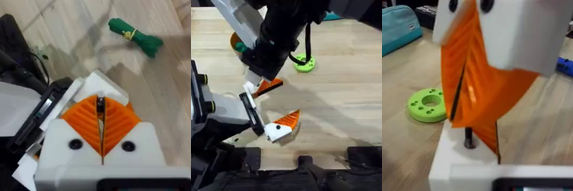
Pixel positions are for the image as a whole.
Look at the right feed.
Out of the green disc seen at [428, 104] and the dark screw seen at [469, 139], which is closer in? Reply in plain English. Weighing the green disc seen at [428, 104] against the dark screw seen at [469, 139] for camera distance, the nearer is the dark screw.
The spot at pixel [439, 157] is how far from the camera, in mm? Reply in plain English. The spot at pixel [439, 157] is at a depth of 114 mm.
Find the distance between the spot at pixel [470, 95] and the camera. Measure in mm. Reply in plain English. Looking through the camera, the spot at pixel [470, 95] is about 122 mm away.
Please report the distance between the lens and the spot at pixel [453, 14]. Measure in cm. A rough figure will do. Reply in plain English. The z-distance from the camera to the spot at pixel [453, 14] is 14 cm.
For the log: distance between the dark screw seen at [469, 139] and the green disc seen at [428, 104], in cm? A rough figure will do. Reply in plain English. The real-world distance between the dark screw seen at [469, 139] and the green disc seen at [428, 104] is approximately 31 cm.
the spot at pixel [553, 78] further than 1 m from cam no
